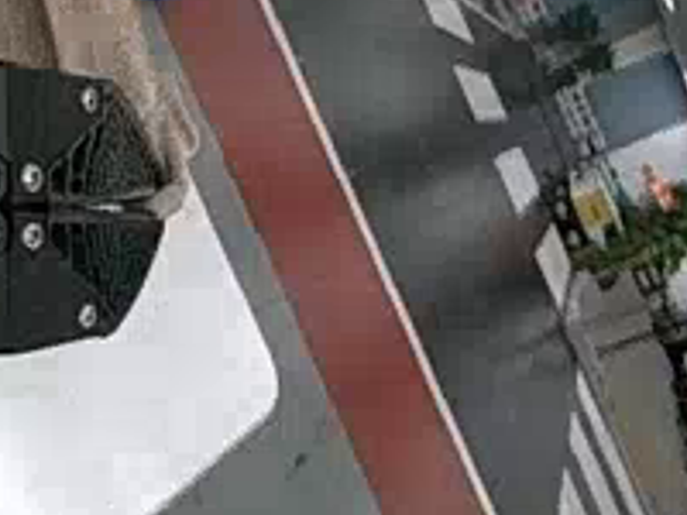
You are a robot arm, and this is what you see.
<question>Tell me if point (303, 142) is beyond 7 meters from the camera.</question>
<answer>No</answer>
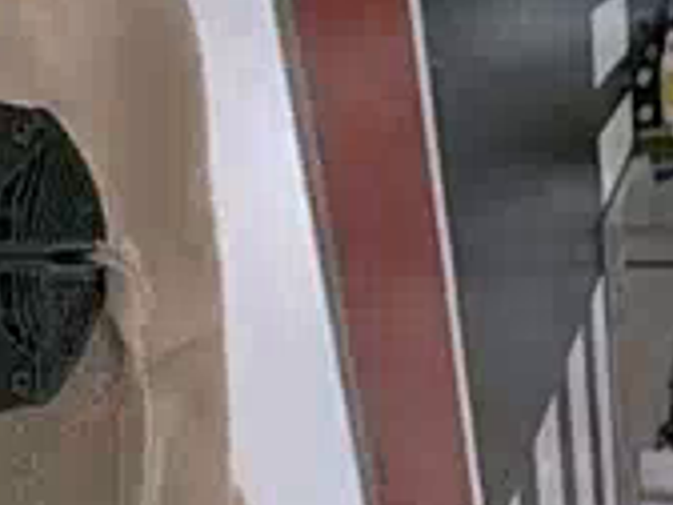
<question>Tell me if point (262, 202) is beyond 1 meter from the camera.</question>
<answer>No</answer>
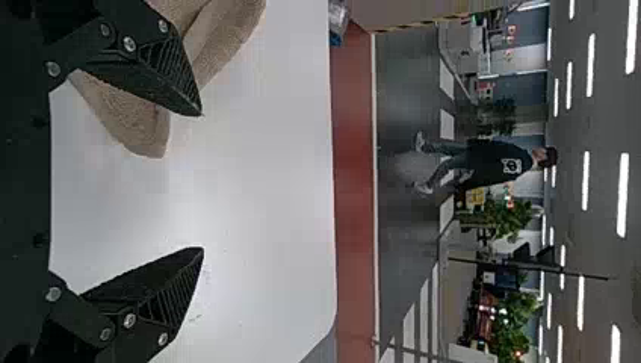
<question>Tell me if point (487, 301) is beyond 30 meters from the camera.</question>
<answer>No</answer>
